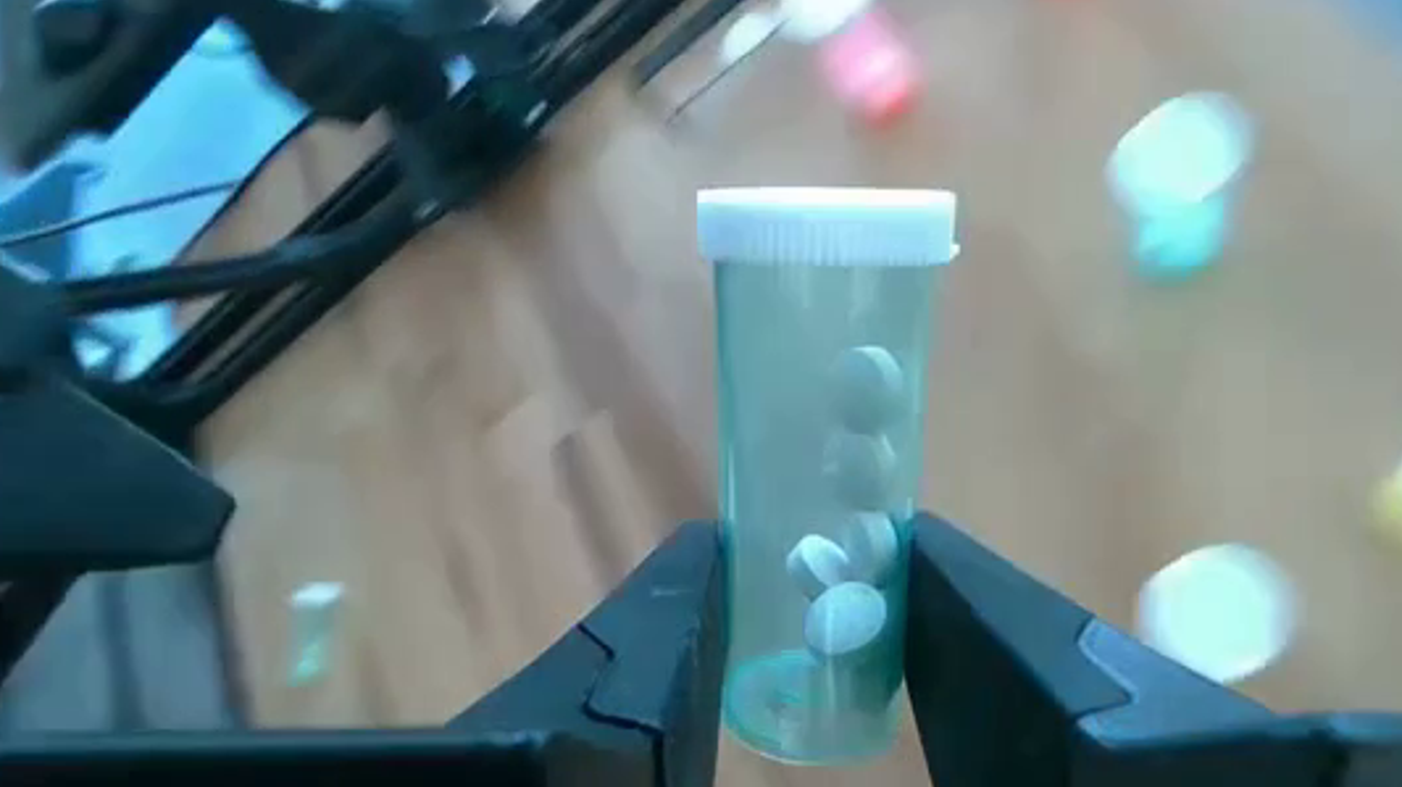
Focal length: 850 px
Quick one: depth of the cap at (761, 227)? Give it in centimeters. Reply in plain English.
From the viewpoint of this photo, the cap at (761, 227) is 8.7 cm away.
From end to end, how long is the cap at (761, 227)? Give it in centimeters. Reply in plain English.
Measured end to end, the cap at (761, 227) is approximately 2.7 cm.
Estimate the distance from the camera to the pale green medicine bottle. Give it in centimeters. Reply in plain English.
Seen from the camera, the pale green medicine bottle lies at a depth of 8.6 cm.
